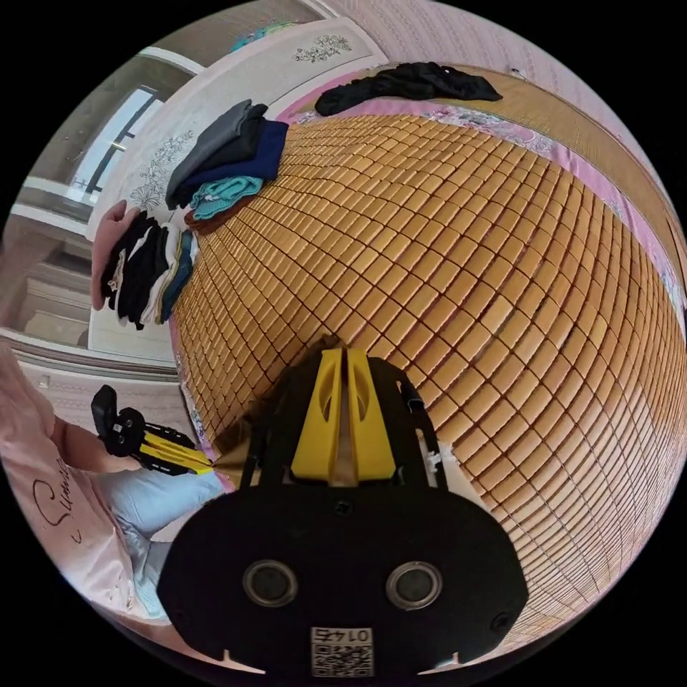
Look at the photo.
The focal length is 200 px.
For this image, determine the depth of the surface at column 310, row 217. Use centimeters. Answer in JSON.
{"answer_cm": 27.5}
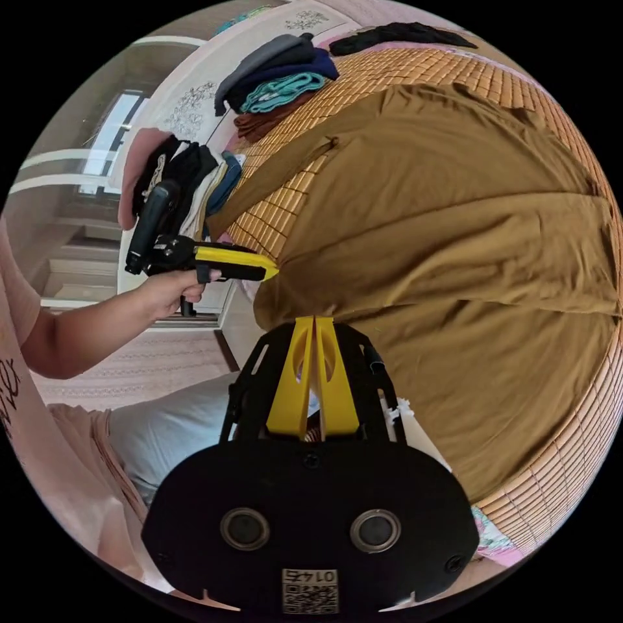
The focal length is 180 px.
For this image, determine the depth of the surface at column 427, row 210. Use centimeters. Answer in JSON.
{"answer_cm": 16.5}
